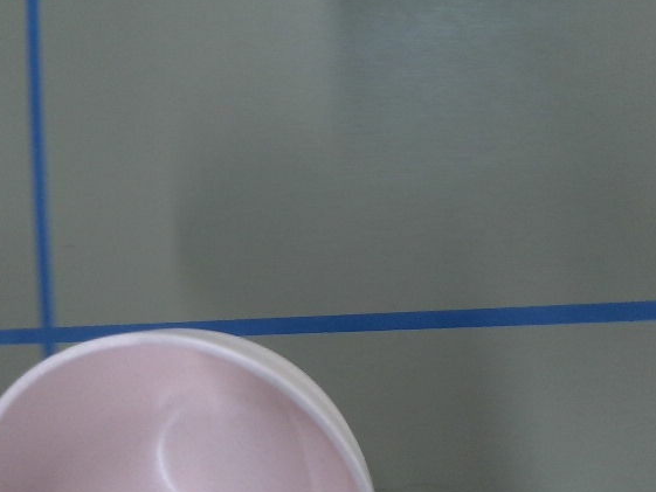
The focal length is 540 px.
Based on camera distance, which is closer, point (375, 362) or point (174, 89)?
point (375, 362)

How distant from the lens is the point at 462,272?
295 mm

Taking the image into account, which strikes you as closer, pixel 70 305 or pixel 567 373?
pixel 567 373

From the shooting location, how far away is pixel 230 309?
32.1 centimetres

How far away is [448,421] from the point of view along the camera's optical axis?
0.963ft

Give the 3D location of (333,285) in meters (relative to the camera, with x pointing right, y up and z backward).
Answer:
(0.003, -0.023, -0.309)

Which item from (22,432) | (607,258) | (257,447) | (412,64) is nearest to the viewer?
(22,432)

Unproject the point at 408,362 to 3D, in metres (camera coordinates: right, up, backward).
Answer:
(0.045, -0.065, -0.299)

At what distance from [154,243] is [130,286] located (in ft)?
0.10

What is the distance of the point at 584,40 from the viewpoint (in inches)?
11.34

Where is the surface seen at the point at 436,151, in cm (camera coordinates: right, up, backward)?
(6.1, 5.3, -30.1)

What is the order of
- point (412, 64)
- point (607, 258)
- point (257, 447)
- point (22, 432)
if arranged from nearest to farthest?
1. point (22, 432)
2. point (257, 447)
3. point (607, 258)
4. point (412, 64)

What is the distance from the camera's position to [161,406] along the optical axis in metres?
0.21

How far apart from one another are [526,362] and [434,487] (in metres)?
0.09

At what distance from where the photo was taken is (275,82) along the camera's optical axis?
321 millimetres

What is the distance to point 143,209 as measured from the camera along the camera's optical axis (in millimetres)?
334

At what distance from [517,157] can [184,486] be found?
8.99 inches

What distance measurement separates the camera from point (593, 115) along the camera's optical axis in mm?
285

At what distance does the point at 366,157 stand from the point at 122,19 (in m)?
0.18

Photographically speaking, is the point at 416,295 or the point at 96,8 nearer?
the point at 416,295

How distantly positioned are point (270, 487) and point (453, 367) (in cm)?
12.8

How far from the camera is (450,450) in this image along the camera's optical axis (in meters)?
0.29

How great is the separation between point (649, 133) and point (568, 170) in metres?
0.04
